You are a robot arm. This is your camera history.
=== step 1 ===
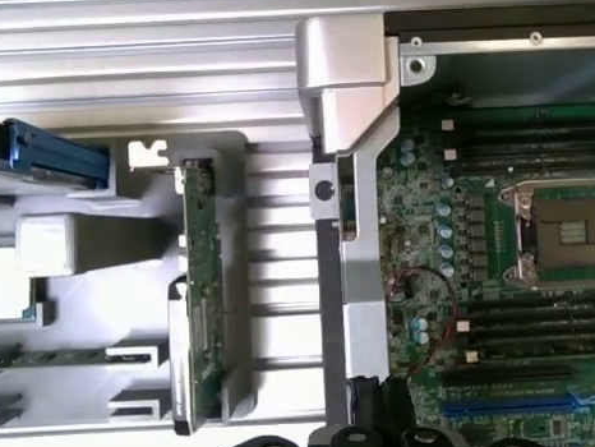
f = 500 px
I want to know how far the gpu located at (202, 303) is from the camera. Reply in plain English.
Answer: Roughly 31.4 cm.
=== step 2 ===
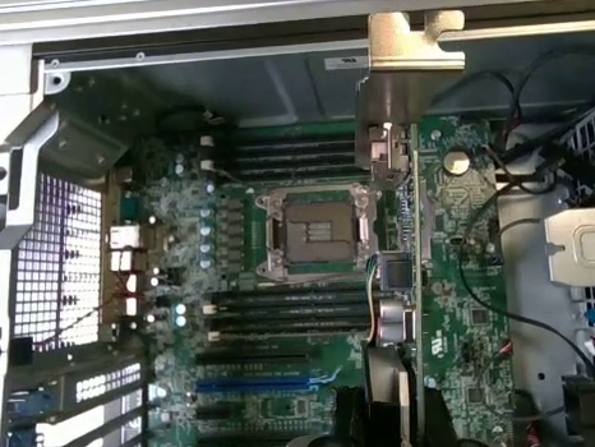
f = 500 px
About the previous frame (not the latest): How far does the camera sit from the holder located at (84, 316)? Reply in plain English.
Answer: It's roughly 38.1 cm from the lens.
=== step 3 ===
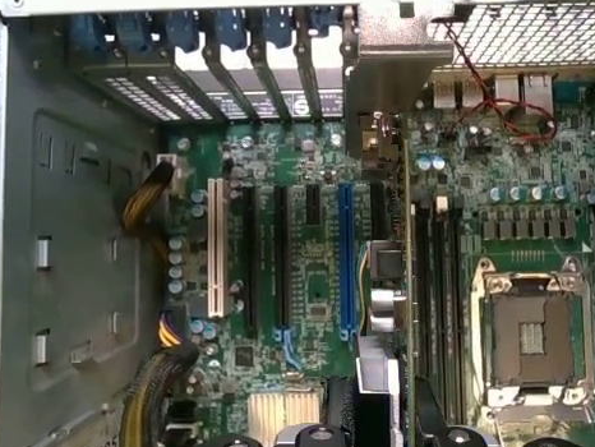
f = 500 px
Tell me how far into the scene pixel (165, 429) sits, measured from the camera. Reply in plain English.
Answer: About 31.9 cm from the camera.
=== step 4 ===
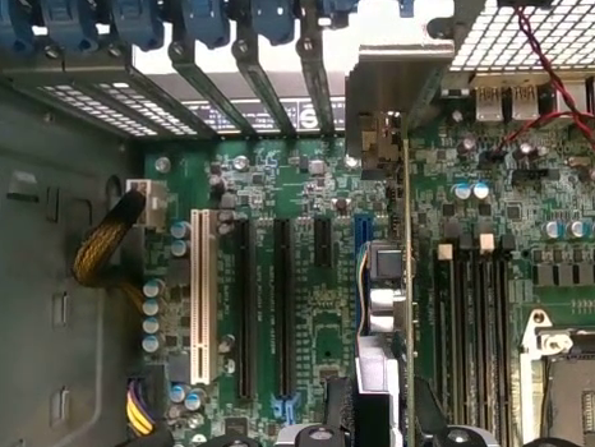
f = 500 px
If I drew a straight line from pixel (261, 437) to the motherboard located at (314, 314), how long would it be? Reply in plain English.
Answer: They're about 6.8 cm apart.
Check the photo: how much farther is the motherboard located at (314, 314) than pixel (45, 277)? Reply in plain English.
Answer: Around 5.8 cm, I think.
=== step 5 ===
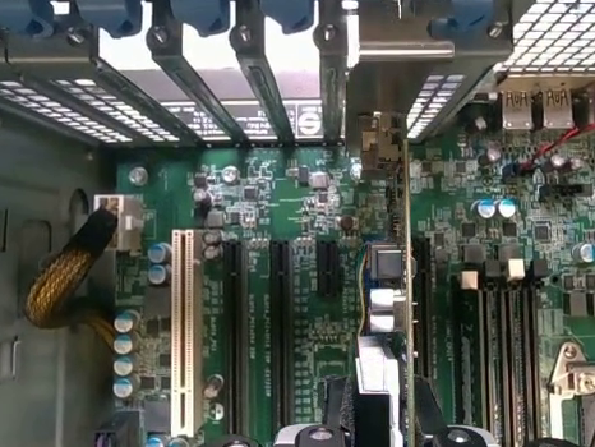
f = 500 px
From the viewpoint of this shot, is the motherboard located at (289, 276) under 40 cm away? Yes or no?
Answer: yes
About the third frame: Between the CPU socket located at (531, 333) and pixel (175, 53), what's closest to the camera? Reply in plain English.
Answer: Pixel (175, 53) is nearer.
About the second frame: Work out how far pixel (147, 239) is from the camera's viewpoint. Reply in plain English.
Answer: The depth is 41.7 cm.
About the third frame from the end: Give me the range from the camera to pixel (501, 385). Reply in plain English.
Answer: Looks like 30.8 cm.
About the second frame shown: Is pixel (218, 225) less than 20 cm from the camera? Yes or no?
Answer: no
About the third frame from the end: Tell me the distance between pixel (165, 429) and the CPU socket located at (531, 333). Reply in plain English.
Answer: About 23.6 cm, straight-line.
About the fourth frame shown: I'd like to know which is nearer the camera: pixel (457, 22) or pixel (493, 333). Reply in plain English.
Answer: I'd say pixel (457, 22).
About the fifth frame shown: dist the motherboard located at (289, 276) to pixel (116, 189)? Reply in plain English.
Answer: The distance is about 8.9 cm.
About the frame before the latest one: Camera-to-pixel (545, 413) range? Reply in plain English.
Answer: 24.5 cm from the camera.
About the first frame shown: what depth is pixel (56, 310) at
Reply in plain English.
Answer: Maybe 38.2 cm.
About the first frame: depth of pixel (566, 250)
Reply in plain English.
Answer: 33.8 cm, roughly.
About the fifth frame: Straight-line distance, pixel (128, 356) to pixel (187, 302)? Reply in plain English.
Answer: Roughly 3.5 cm.
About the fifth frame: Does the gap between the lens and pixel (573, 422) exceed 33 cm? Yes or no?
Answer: no
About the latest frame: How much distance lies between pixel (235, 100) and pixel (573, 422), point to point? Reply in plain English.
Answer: roughly 20.0 cm
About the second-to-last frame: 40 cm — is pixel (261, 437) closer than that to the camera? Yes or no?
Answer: yes
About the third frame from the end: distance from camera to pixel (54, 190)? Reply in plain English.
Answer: Depth: 22.4 cm.
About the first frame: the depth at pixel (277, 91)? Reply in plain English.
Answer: I'd estimate 37.7 cm.
